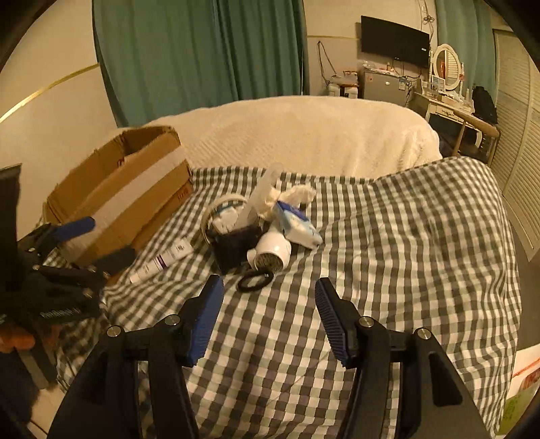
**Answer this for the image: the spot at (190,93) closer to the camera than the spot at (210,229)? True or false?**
False

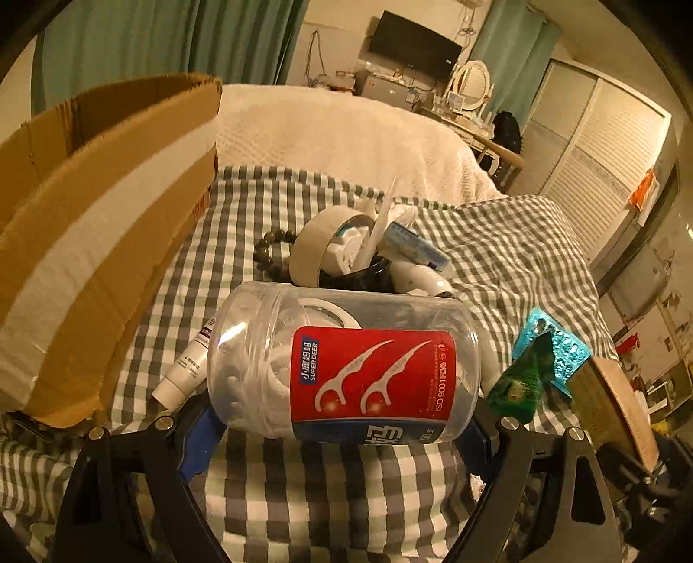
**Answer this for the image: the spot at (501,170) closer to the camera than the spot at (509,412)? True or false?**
False

